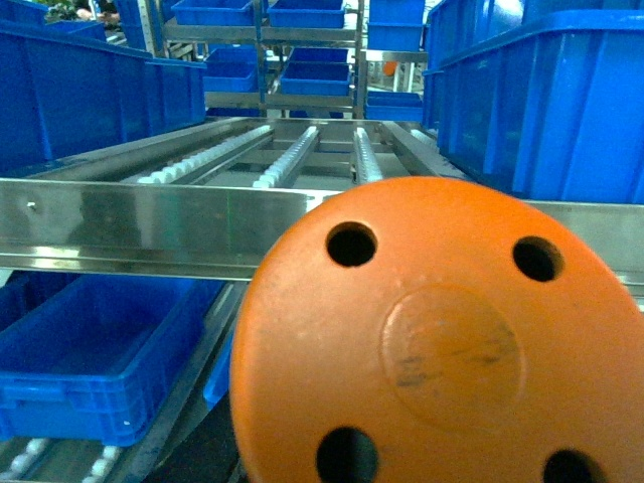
[request] At what distance from the camera does point x=623, y=242 appear?
[reply] 0.383 meters
[request] Which is the more distant of point x=135, y=114 and the round orange holed cap at x=443, y=337?
[reply] Point x=135, y=114
[request] Is point x=523, y=186 more in the foreground than point x=495, y=62? (yes/no)
[reply] Yes
[request] Could you check which is nearer to the camera, point x=570, y=464 or point x=296, y=167?
[reply] Point x=570, y=464
[request] need distance the round orange holed cap at x=443, y=337 to point x=296, y=167
[reply] 0.664 meters
[request] How far away does point x=529, y=192 sit from the point where this was shot?
[reply] 0.397 meters
[request] Can you measure point x=529, y=192 to point x=570, y=464?
[reply] 0.379 meters
